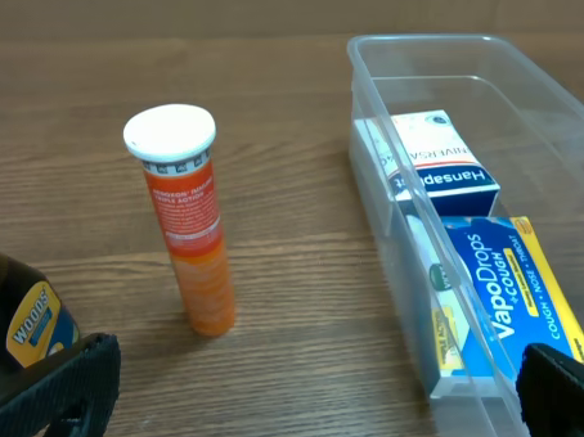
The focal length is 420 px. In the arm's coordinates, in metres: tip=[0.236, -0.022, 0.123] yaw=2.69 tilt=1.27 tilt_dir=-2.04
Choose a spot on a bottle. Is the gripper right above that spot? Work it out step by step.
Bottle: pixel (0, 323)
Spot straight below the gripper: below the picture
Offset right in the picture ≈ -0.126 m
Offset up in the picture ≈ 0.044 m
Picture right, in the arm's axes = (cos(yaw), sin(yaw)) = (cos(2.69), sin(2.69)) = (-0.900, 0.436)
Picture up, in the arm's axes = (-sin(yaw), cos(yaw)) = (-0.436, -0.900)
Move = offset right × picture right + offset up × picture up = -0.126 × (-0.900, 0.436) + 0.044 × (-0.436, -0.900) = (0.094, -0.095) m
New position = tip + move = (0.236, -0.022) + (0.094, -0.095) = (0.330, -0.117) m
Distance to move = √(0.094² + (-0.095)²) = 0.134 m
Lined up (within 0.02 m)? 0.134 ≥ 0.02, so no
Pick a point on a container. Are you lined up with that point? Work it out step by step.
Container: pixel (169, 133)
Spot straight below the gripper: below the picture
Offset right in the picture ≈ -0.055 m
Offset up in the picture ≈ 0.087 m
Picture right, in the arm's axes = (cos(yaw), sin(yaw)) = (cos(2.69), sin(2.69)) = (-0.900, 0.436)
Picture up, in the arm's axes = (-sin(yaw), cos(yaw)) = (-0.436, -0.900)
Move = offset right × picture right + offset up × picture up = -0.055 × (-0.900, 0.436) + 0.087 × (-0.436, -0.900) = (0.012, -0.102) m
New position = tip + move = (0.236, -0.022) + (0.012, -0.102) = (0.248, -0.124) m
Distance to move = √(0.012² + (-0.102)²) = 0.103 m
Lined up (within 0.02 m)? 0.103 ≥ 0.02, so no
